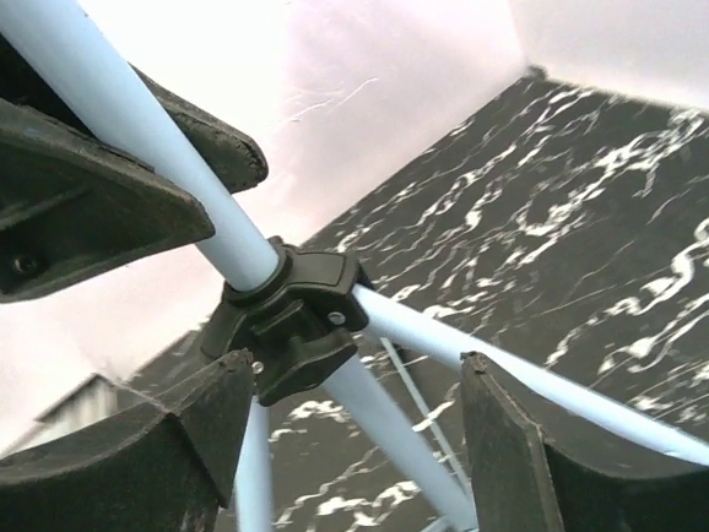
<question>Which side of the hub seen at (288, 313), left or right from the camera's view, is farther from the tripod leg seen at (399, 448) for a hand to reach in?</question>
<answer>left</answer>
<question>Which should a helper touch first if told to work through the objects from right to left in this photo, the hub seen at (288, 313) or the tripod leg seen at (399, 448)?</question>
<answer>the tripod leg</answer>
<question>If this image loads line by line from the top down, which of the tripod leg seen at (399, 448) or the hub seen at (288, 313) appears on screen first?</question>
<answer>the hub</answer>
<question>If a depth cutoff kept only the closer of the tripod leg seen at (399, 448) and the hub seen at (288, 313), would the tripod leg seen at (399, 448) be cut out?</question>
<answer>yes</answer>
